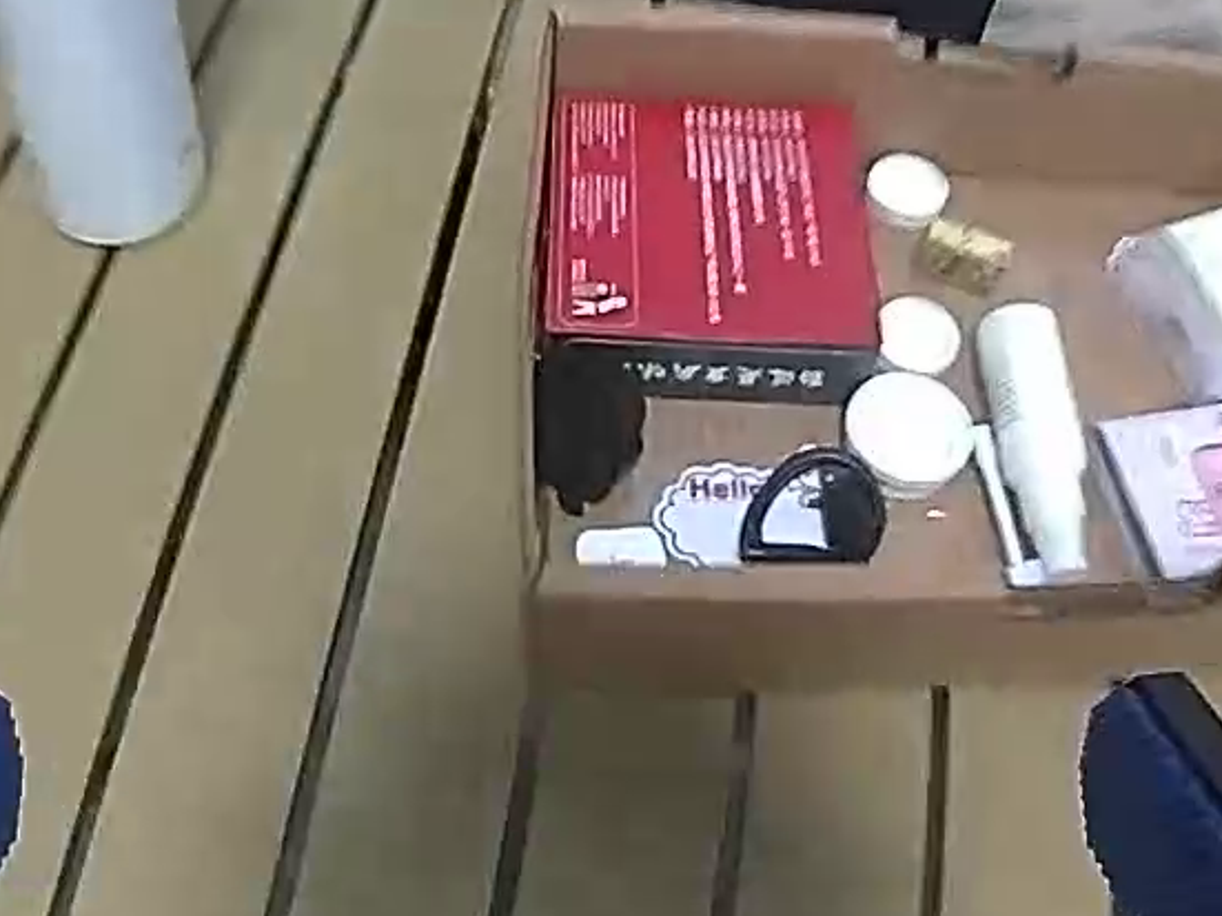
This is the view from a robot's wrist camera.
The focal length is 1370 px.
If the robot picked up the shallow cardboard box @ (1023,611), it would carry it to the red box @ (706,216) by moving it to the left in the frame.
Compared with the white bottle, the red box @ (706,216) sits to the left in the photo.
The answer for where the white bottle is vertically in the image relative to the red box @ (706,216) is down.
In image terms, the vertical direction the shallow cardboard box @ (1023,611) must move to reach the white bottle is up.
